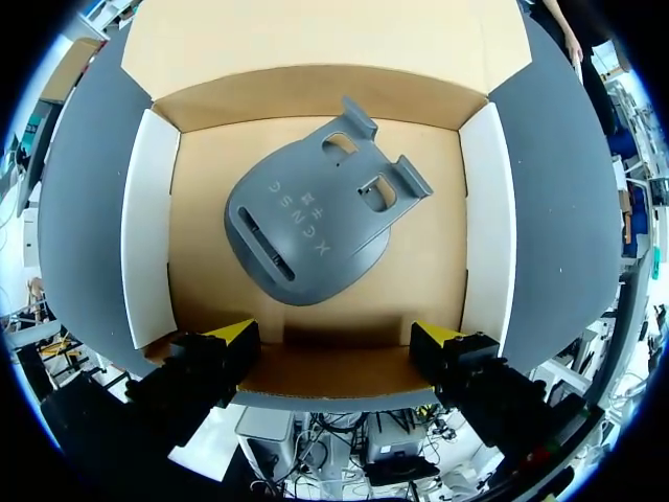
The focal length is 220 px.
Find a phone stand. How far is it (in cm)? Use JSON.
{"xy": [307, 224], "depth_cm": 9.0}
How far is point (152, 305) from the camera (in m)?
0.092
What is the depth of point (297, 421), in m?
0.758
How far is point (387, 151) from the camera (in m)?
0.112
